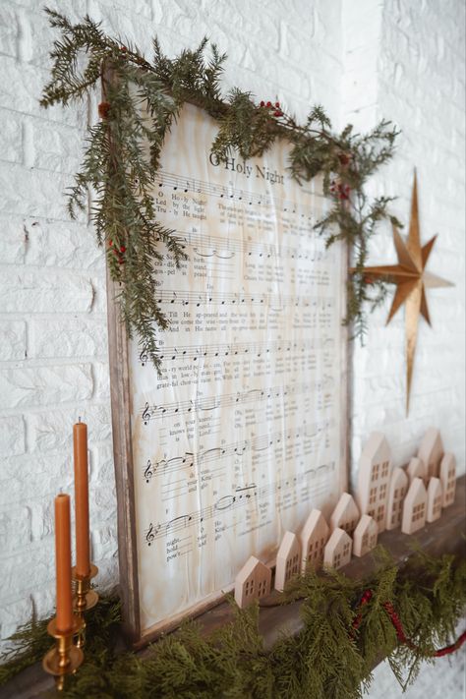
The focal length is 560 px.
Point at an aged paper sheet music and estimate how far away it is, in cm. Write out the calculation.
Location: (236, 374)
Edges: (212, 598), (256, 161)
Apparent size = sqrt((256 - 212)^2 + (598 - 161)^2) = 439 px
True size: about 74.1 cm
Distance from the camera = focal length * true size / apparent size = 560 * 74.1 / 439 = 94.5 cm
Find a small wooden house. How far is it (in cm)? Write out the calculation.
Location: (375, 478)
Edges: (376, 432), (378, 530)
Apparent size = sqrt((378 - 376)^2 + (530 - 432)^2) = 98 px
True size: about 20.1 cm
Distance from the camera = focal length * true size / apparent size = 560 * 20.1 / 98 = 114.9 cm
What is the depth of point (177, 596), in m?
0.866
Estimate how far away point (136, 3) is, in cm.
83.9
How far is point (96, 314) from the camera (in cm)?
83.0
